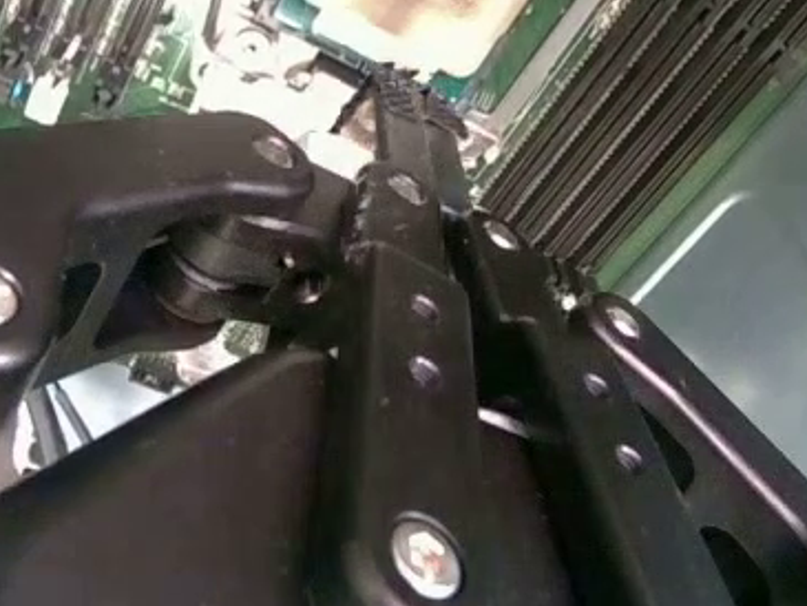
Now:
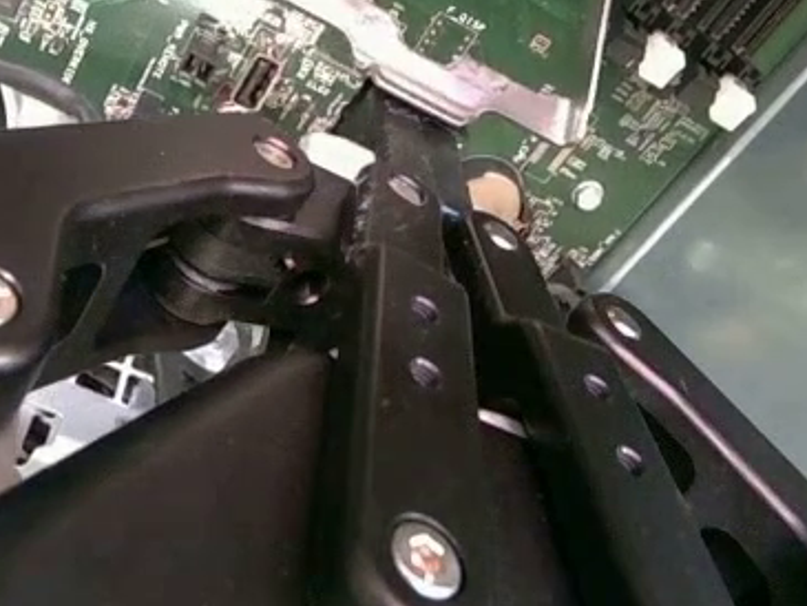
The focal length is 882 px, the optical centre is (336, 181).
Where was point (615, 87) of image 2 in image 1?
hidden
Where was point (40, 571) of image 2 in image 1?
on the gripper
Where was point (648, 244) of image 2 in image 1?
hidden
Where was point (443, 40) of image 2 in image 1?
hidden
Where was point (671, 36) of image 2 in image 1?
hidden
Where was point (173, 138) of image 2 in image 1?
on the gripper
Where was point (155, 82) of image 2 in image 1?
hidden
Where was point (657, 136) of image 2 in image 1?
hidden
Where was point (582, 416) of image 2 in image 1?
on the gripper
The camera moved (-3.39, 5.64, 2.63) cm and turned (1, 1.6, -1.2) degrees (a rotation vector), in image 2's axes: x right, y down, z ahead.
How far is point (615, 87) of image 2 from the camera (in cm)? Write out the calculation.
Match in image 1: hidden, so can't triangulate
Depth ≈ 20.6 cm
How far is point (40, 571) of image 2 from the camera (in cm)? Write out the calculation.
Match in image 1: it moves with the camera, so can't triangulate
Depth ≈ 5.5 cm
